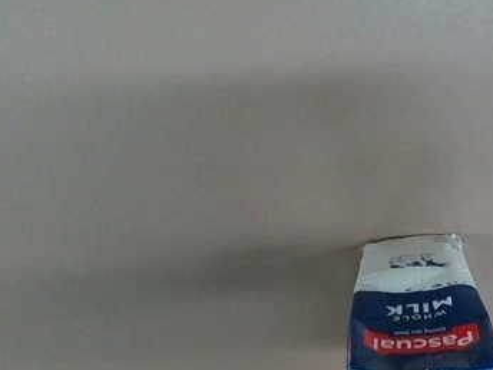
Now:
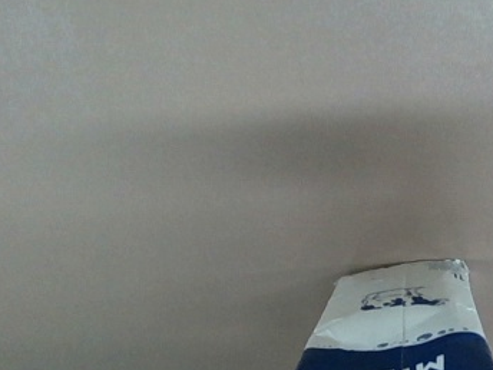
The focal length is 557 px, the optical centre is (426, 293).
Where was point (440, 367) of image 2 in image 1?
[449, 303]
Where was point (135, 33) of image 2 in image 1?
[217, 62]
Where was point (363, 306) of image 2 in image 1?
[391, 265]
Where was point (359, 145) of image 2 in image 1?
[382, 148]
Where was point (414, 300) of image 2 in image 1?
[427, 263]
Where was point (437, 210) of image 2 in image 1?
[439, 196]
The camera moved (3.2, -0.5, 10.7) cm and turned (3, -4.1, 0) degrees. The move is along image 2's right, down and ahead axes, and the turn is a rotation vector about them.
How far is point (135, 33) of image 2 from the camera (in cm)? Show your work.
Match in image 1: (217, 62)
Lens distortion: small
With the camera's turn undone = (217, 62) rotated by (-3, 4.1, 0) degrees = (265, 100)
Shift in x = 265 - 135 = 130 px
Pixels from centre = 265 - 426 = -161 px
Depth = (focal length * move right - pixels from centre * move ahead) / shift = (557 * 3.2 - (-161) * 10.7) / 130 = (1782.4 - (-1722.7)) / 130 = 3505.1 / 130 = 27.0 cm
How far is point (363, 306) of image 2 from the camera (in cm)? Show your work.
Match in image 1: (391, 265)
Lens distortion: small
With the camera's turn undone = (391, 265) rotated by (-3, 4.1, 0) degrees = (431, 294)
Shift in x = 431 - 363 = 68 px
Pixels from centre = 431 - 426 = 5 px
Depth = (focal length * move right - pixels from centre * move ahead) / shift = (557 * 3.2 - 5 * 10.7) / 68 = (1782.4 - 53.5) / 68 = 1728.9 / 68 = 25.4 cm
